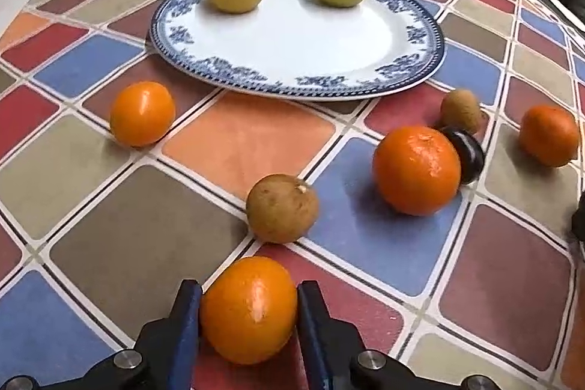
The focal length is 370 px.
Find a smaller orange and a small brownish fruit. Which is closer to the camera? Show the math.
Smaller orange: at (144, 110), depth ≈ 17.0 cm
Small brownish fruit: at (281, 202), depth ≈ 13.7 cm
Compare the depths: 13.7 < 17.0
Answer: small brownish fruit
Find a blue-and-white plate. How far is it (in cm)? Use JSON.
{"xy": [294, 48], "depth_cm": 23.3}
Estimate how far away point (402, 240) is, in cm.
15.1
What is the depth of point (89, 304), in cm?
13.7
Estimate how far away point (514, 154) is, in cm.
17.9
